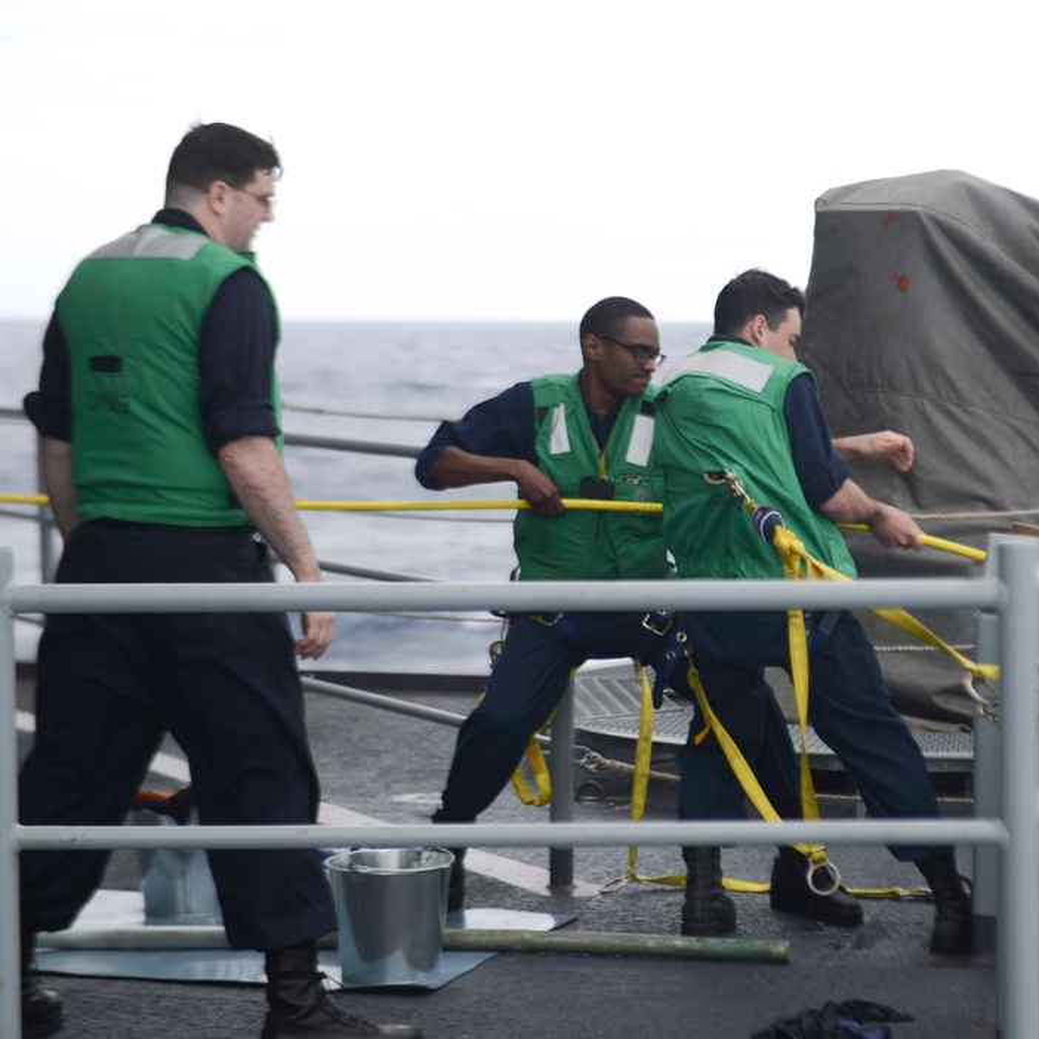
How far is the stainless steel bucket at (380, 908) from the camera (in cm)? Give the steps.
Edges: (388, 847), (388, 985)
Actual size: about 31.7 cm
Apparent size = 985 - 847 = 138 px
Focal length: about 3290 px
Distance from the camera = focal length * actual size / apparent size = 3290 * 31.7 / 138 = 755.7 cm
